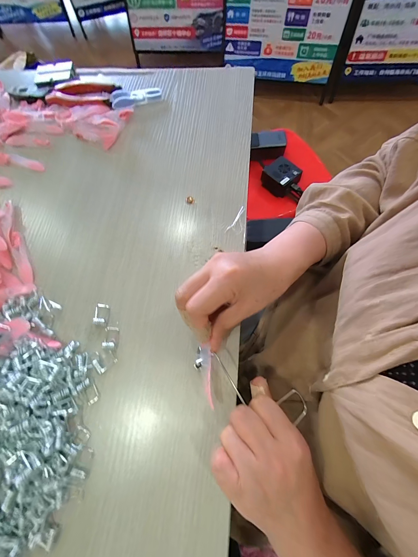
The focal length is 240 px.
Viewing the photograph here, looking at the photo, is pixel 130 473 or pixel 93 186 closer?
pixel 130 473

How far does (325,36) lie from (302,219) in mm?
1645

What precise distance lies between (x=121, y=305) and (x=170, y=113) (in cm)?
31.1

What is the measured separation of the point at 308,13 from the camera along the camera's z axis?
4.034 feet

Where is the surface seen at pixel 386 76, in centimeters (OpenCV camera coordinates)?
(99.3, -113.1, 135.3)

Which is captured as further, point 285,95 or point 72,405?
point 285,95

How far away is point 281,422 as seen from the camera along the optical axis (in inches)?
7.89

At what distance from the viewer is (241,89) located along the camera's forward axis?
378 mm

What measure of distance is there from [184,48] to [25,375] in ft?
7.108

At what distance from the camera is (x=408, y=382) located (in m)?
0.157

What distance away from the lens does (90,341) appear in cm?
26.4

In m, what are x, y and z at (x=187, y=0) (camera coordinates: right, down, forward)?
(-0.125, -1.616, 1.408)

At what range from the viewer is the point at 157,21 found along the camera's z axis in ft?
4.991

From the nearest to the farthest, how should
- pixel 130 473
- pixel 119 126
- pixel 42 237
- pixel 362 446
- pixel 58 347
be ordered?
1. pixel 362 446
2. pixel 130 473
3. pixel 58 347
4. pixel 42 237
5. pixel 119 126

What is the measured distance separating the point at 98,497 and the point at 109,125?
44.7 centimetres

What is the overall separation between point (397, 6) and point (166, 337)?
6.559 feet

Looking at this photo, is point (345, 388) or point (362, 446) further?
point (345, 388)

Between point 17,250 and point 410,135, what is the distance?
0.460 meters

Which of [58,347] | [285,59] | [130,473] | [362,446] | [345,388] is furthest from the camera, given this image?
[285,59]

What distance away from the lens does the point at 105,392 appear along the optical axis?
0.247m

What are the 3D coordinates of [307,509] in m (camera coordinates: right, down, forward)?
(0.077, 0.180, 0.188)

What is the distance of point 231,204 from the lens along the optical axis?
0.309 metres

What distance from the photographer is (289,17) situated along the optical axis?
4.123 feet
